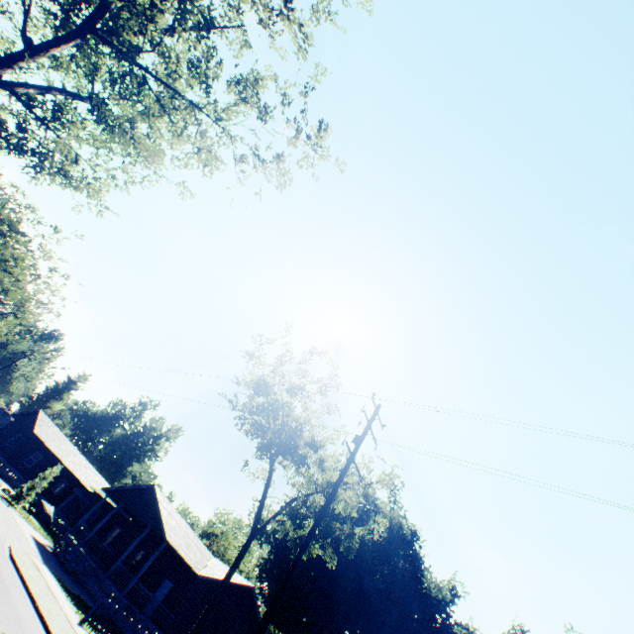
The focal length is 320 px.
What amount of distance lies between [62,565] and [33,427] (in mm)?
26671

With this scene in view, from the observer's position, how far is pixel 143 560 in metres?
26.7

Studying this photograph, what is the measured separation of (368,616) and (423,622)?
265 inches

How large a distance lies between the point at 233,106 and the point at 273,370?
660 inches

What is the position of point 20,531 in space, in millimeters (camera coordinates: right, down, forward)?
(-17637, 12749, 18844)

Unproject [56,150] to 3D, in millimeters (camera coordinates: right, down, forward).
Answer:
(-11581, -7434, 14117)

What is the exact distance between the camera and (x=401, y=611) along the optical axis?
137 feet

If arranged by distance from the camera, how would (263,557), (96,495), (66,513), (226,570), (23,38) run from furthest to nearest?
(263,557) → (66,513) → (96,495) → (226,570) → (23,38)

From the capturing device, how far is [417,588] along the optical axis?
134ft

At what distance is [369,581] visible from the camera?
3947 cm

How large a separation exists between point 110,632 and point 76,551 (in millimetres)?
10935

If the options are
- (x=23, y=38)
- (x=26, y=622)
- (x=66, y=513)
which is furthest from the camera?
(x=66, y=513)

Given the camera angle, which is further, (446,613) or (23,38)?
(446,613)

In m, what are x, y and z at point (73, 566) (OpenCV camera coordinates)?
(-16.00, 16.39, 20.86)

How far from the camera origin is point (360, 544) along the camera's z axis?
42.1 meters

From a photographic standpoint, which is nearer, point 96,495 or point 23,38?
point 23,38

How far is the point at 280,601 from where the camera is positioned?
1394 inches

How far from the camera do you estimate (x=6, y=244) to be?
138 ft

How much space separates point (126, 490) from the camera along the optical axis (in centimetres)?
2731

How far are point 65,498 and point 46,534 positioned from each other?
1789 centimetres

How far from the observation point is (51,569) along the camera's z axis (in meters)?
17.6

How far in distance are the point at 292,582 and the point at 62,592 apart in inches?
1158

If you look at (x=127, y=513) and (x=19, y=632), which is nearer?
(x=19, y=632)
